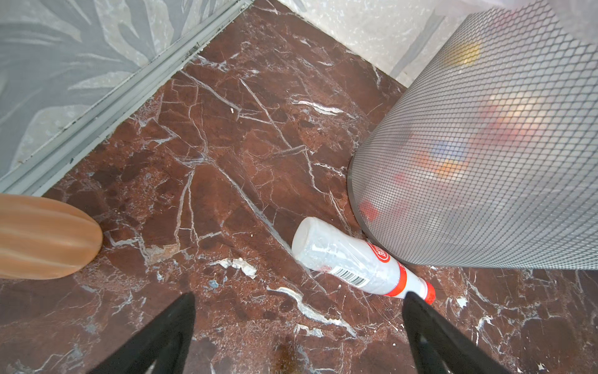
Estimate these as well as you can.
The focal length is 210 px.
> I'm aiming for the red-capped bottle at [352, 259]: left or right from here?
Pretty sure it's right.
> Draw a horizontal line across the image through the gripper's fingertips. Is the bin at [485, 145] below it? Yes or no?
No.
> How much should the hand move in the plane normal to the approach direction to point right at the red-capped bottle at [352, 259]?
Move 6.5 cm right and 8.9 cm down.
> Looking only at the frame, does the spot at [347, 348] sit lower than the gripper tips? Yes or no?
Yes.
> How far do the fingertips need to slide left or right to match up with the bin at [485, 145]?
It's 13.8 cm right.
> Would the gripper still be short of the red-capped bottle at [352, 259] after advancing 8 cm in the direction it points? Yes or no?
Yes
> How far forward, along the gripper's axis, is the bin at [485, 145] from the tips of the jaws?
Around 8.5 cm to go.
